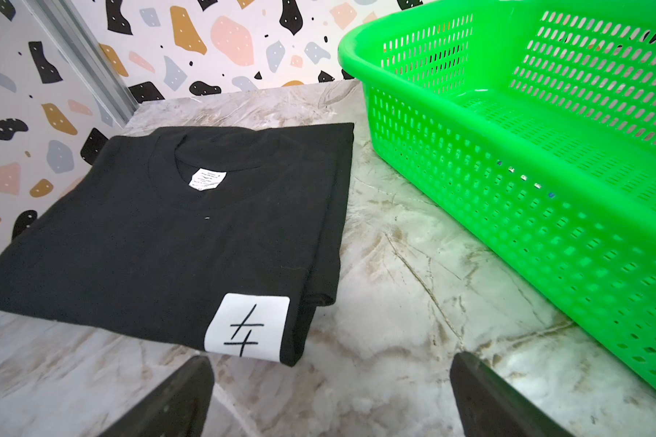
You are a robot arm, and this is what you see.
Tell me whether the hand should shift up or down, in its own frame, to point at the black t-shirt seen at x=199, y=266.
down
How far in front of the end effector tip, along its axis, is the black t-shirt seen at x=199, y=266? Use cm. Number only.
9.1
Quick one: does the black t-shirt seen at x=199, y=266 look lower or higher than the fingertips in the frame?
higher
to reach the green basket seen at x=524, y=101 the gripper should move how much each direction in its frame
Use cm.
right 22.8, up 8.0, forward 25.9
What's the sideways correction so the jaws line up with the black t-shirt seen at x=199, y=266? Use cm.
left 10.2
